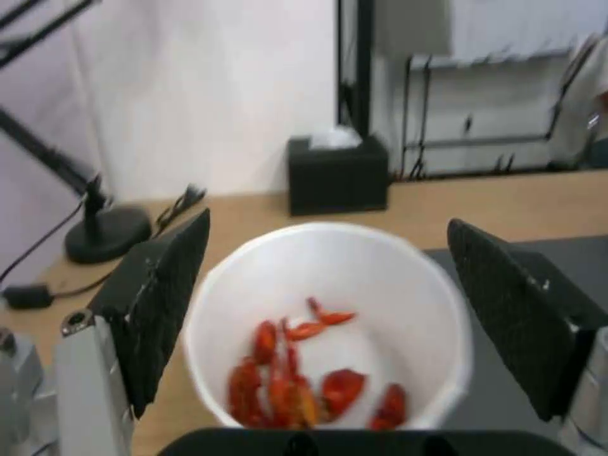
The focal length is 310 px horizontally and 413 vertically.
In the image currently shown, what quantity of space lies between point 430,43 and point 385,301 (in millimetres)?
1612

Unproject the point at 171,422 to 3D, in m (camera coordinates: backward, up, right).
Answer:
(-0.298, -0.143, -0.128)

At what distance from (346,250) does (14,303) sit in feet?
1.568

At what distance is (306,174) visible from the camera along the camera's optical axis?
58.9 cm

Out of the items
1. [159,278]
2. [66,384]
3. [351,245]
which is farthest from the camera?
[351,245]

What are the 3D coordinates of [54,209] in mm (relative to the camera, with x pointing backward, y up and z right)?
(-722, 33, -588)

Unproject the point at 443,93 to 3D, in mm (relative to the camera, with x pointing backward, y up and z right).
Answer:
(-2801, 928, 1306)

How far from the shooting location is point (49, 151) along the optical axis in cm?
51.9

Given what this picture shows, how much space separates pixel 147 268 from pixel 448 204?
64.6 centimetres

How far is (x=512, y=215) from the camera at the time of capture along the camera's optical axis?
0.575m

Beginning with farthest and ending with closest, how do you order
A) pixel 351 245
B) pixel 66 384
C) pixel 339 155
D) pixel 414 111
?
pixel 414 111 > pixel 339 155 > pixel 351 245 > pixel 66 384

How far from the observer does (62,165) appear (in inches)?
20.69

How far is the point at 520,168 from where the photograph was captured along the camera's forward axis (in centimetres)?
302.3

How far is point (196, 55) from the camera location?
64.4 centimetres

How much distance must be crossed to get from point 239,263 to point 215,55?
0.447 metres

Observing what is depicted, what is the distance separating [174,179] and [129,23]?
0.256 metres

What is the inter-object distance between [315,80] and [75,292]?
52.7cm

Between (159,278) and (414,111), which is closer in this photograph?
(159,278)

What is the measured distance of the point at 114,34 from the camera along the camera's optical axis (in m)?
0.631

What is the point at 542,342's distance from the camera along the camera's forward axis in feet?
0.256

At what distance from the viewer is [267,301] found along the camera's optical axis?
0.361 m

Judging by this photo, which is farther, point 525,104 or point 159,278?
point 525,104
